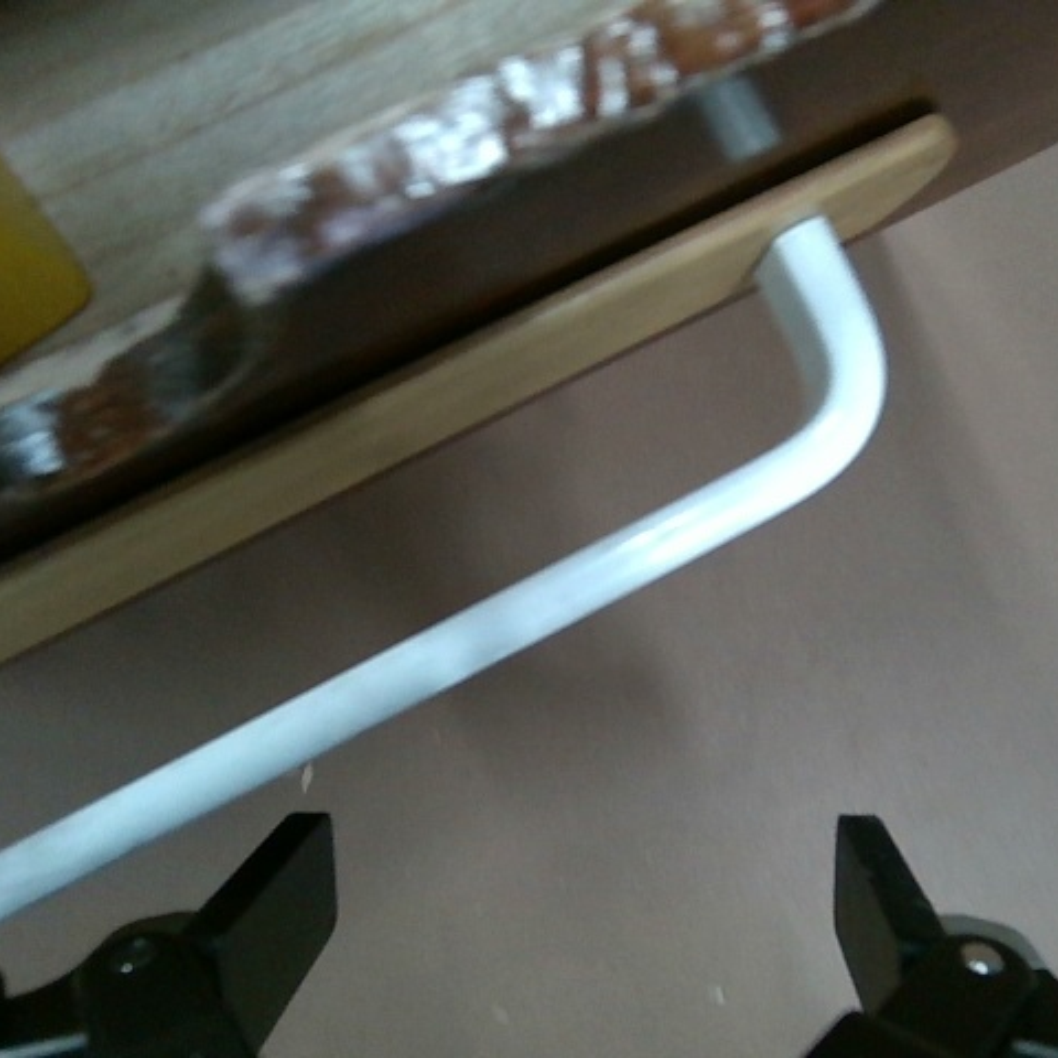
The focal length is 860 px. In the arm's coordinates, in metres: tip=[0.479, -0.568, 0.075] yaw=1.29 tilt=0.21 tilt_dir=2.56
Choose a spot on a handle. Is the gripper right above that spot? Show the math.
Handle: at (803, 274)
Going straight down, the gripper lands at: (585, 784)
Error right in the picture ≈ 0.035 m
Error up in the picture ≈ 0.098 m
Picture right, in the arm's axes = (cos(yaw), sin(yaw)) = (cos(1.29), sin(1.29)) = (0.277, 0.961)
Picture up, in the arm's axes = (-sin(yaw), cos(yaw)) = (-0.961, 0.277)
Move = error right × picture right + error up × picture up = 0.035 × (0.277, 0.961) + 0.098 × (-0.961, 0.277) = (-0.084, 0.061) m
Target = tip + move = (0.479, -0.568) + (-0.084, 0.061) = (0.395, -0.507) m
Distance to move = √((-0.084)² + 0.061²) = 0.104 m
Lined up (within 0.02 m)? 0.104 ≥ 0.02, so no
